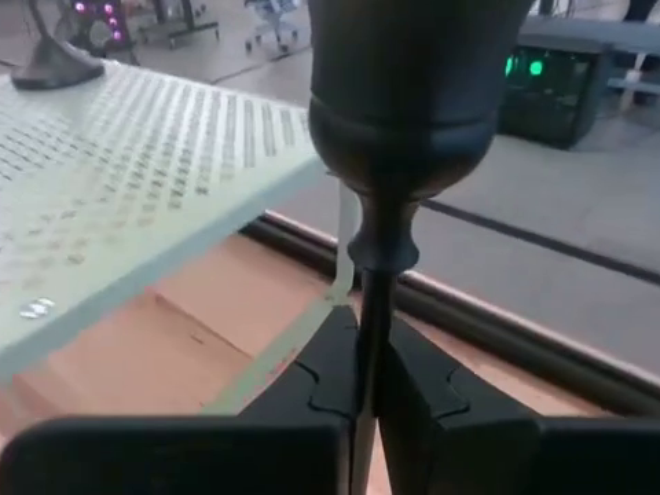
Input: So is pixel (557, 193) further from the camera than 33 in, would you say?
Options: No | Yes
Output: Yes
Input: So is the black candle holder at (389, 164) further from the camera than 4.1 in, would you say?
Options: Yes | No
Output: No
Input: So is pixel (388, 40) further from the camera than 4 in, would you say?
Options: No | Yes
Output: No
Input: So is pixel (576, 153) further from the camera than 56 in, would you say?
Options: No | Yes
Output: Yes
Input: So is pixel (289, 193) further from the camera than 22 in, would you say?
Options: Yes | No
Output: No
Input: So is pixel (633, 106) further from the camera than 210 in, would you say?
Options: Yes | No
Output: No
